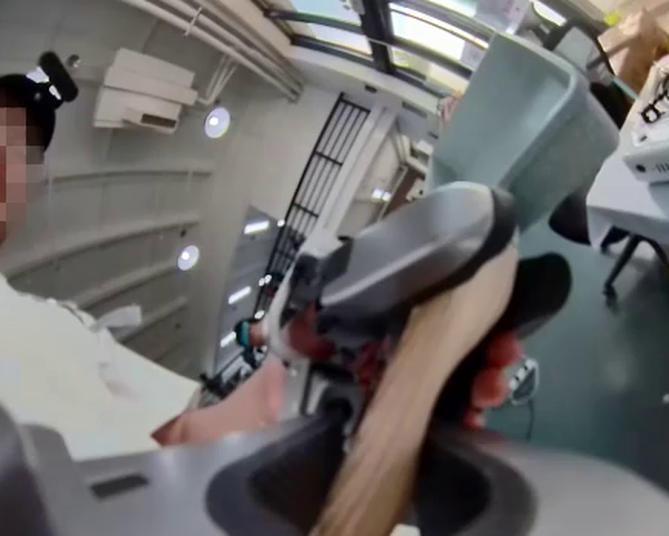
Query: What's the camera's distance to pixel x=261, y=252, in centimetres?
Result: 671.5 cm
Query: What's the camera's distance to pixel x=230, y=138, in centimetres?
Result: 530.0 cm
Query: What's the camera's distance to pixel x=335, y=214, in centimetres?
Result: 486.7 cm
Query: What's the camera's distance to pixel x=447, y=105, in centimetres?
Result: 233.5 cm
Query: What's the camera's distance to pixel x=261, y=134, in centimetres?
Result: 500.0 cm
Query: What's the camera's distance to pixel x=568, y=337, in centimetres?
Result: 79.9 cm
